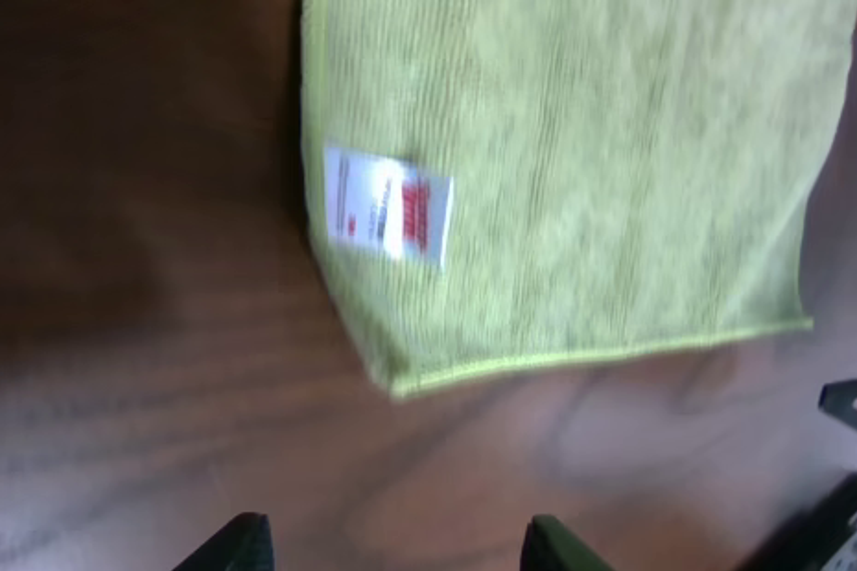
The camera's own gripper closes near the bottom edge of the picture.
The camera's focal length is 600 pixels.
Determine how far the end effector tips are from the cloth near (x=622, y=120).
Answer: 6.9 inches.
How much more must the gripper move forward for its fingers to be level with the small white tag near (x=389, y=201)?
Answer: 3.2 inches.
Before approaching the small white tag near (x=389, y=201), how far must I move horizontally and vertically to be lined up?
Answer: 0.0 inches right and 1.4 inches up.
